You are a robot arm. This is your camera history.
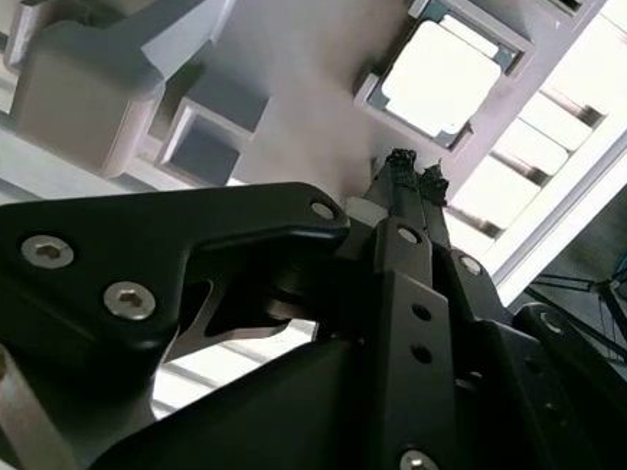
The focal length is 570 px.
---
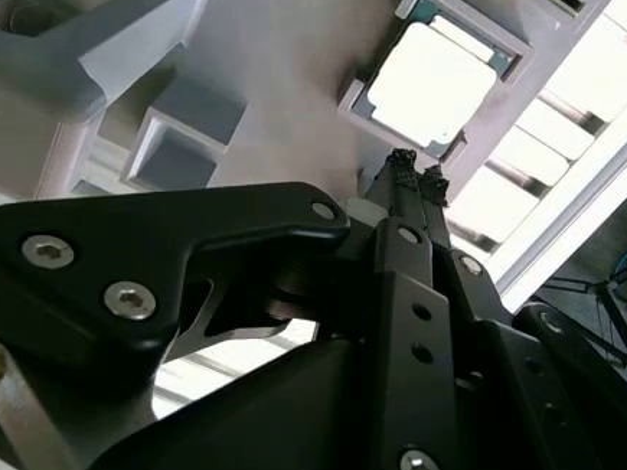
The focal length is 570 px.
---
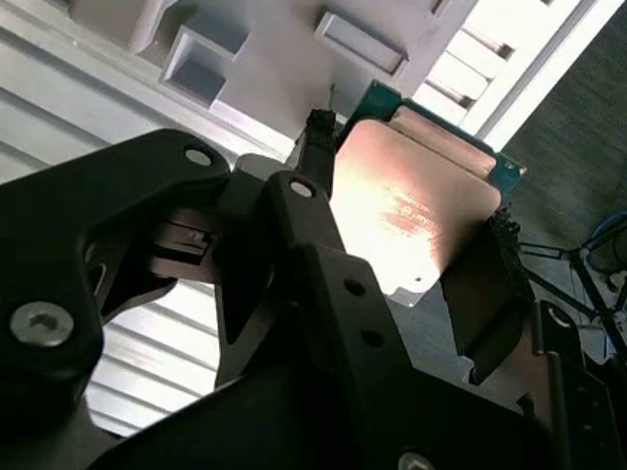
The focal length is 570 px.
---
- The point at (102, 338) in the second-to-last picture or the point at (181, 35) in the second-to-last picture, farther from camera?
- The point at (181, 35) in the second-to-last picture.
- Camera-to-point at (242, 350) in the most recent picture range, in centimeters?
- Approx. 9.8 cm.
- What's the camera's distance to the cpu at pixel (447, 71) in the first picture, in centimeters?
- Approx. 25.0 cm.
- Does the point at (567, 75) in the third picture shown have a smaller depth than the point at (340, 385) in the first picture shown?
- Nope.
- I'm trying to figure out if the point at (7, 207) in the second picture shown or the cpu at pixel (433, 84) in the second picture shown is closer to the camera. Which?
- The point at (7, 207) in the second picture shown.
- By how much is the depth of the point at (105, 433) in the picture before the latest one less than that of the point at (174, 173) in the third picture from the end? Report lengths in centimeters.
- 19.3 cm.
